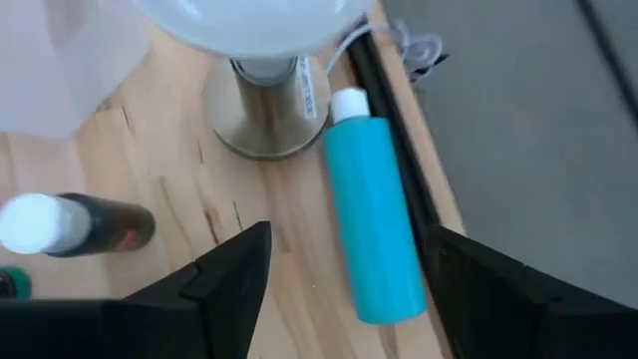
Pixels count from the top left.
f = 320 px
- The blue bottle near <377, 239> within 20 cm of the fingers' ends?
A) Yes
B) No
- A)
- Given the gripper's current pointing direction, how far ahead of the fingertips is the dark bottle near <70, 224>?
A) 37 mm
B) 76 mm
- A)
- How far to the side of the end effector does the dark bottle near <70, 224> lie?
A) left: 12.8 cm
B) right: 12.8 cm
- A)
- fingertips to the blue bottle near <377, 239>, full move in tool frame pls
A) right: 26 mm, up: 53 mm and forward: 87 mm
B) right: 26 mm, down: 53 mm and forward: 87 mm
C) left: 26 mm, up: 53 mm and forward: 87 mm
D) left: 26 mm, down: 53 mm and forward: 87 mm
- B)
